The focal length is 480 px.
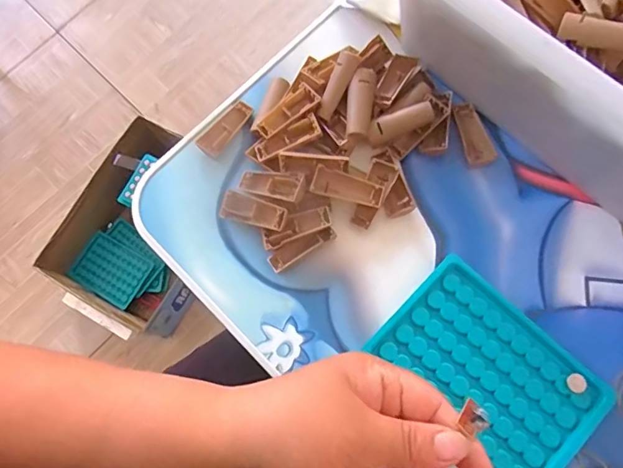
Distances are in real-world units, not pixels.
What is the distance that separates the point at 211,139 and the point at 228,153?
0.055 feet

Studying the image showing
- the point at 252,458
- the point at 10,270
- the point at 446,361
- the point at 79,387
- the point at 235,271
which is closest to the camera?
the point at 252,458

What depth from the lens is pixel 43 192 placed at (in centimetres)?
94.8

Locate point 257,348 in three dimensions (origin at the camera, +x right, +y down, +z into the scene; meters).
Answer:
(-0.037, 0.079, 0.326)

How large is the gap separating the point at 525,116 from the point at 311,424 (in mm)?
268

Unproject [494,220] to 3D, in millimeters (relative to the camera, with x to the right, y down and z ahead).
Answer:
(130, -9, 337)

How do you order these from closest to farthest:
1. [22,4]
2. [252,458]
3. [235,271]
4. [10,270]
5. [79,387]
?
[252,458]
[79,387]
[235,271]
[10,270]
[22,4]

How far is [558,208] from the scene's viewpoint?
0.338m

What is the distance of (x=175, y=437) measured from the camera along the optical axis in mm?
226

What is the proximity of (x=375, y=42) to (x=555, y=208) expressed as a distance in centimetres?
17.7

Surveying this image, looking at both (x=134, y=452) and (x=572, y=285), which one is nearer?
(x=134, y=452)

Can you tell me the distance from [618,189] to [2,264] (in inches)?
39.27

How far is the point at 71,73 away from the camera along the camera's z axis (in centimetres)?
98.7

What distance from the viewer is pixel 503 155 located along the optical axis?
13.70 inches

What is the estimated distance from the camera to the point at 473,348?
0.308m

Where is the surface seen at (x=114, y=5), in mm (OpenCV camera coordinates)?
(-433, -501, 1046)

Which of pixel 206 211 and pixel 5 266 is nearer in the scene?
pixel 206 211

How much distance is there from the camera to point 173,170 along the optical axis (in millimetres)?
361

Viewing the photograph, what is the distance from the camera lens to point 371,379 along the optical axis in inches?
9.34

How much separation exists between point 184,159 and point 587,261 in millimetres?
299

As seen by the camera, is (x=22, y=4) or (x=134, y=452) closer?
(x=134, y=452)

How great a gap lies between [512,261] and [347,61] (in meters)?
0.183

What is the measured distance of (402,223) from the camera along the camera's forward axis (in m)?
0.338
